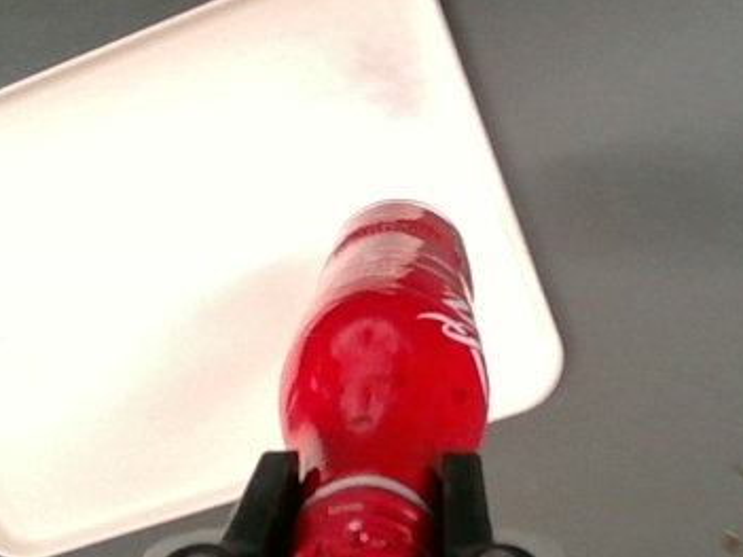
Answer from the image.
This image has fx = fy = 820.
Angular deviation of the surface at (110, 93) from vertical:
90°
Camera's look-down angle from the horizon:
72°
